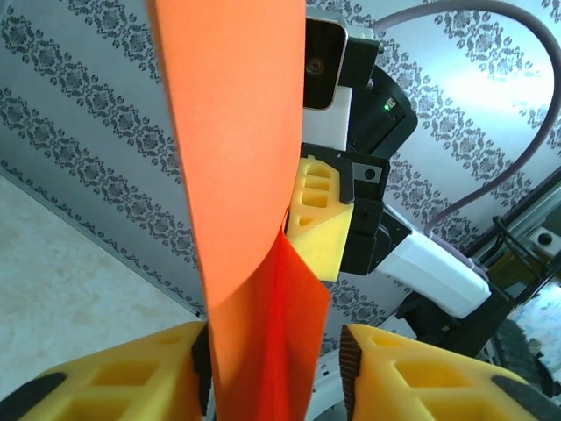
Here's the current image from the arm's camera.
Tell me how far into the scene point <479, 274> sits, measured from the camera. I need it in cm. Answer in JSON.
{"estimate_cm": 40.9}
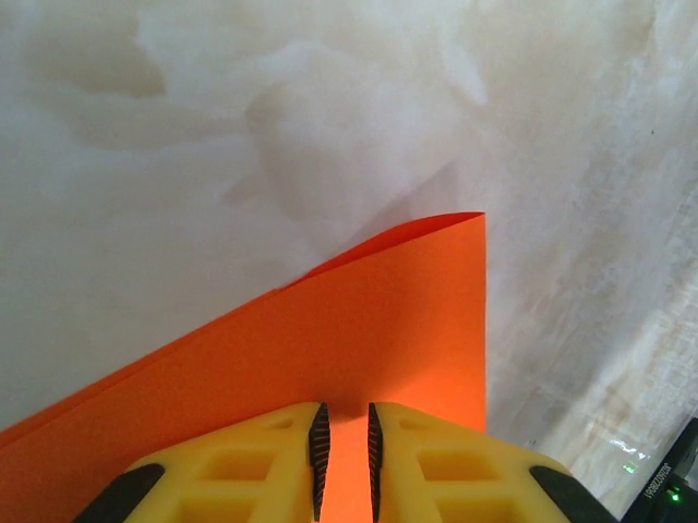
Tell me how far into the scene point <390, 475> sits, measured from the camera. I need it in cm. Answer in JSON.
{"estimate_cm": 6.3}
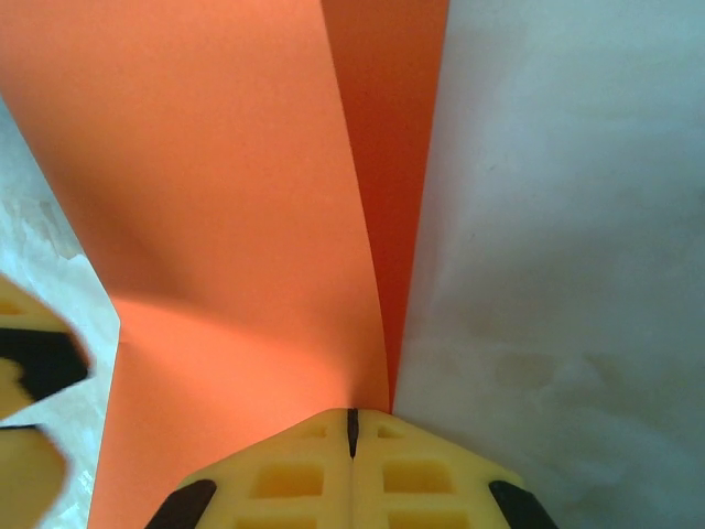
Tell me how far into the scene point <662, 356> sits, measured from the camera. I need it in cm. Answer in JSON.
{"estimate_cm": 5.9}
